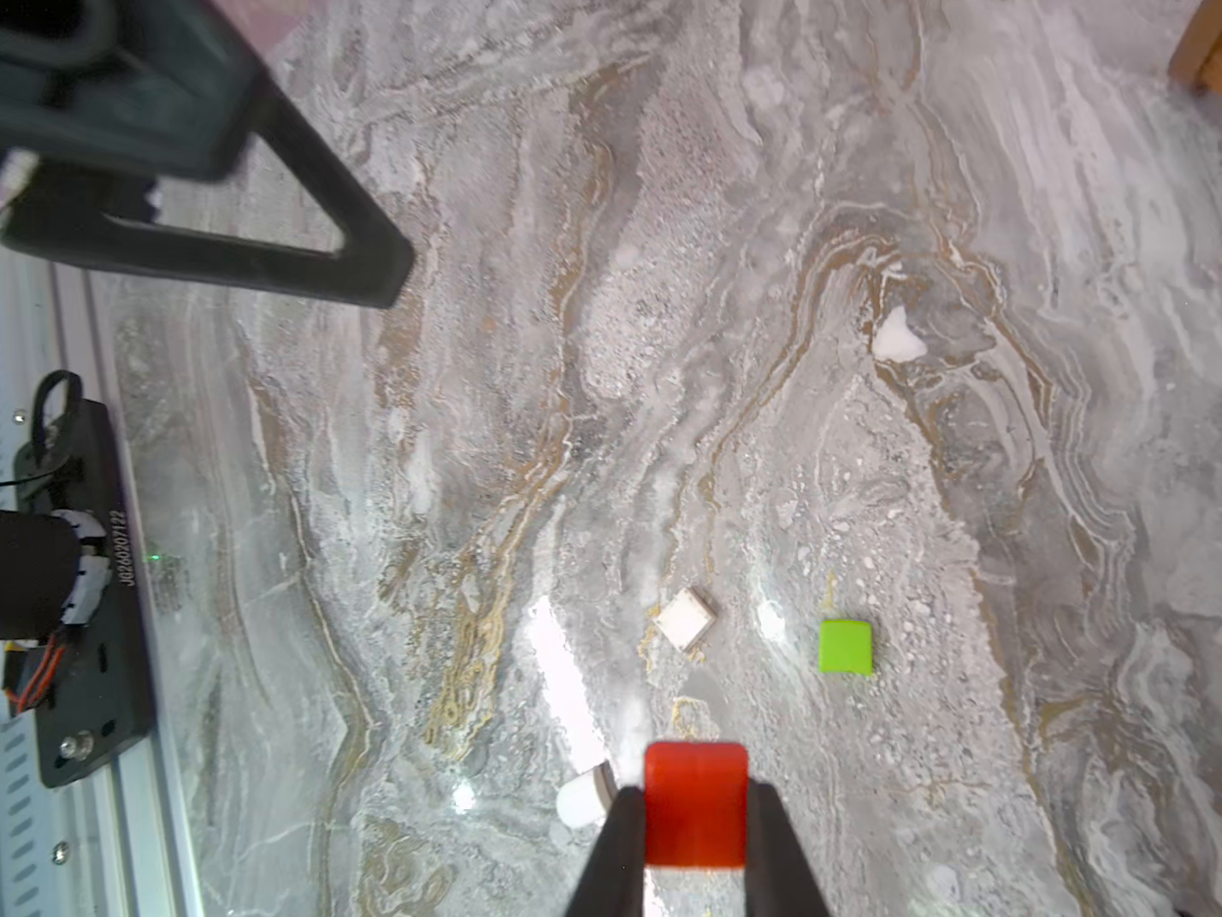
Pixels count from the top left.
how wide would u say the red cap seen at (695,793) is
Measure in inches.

0.6

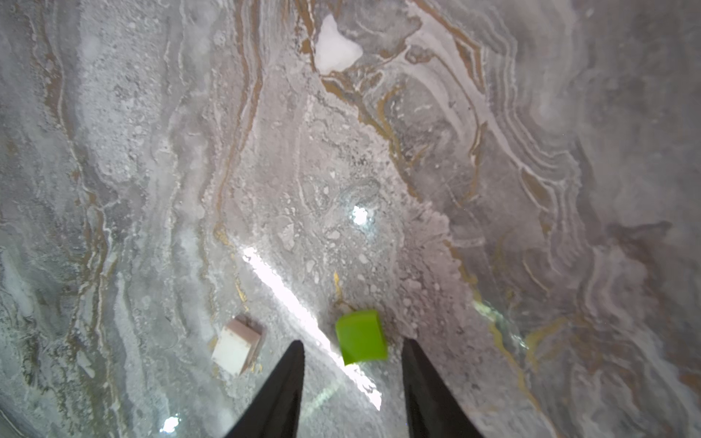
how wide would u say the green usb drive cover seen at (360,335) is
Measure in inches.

0.7

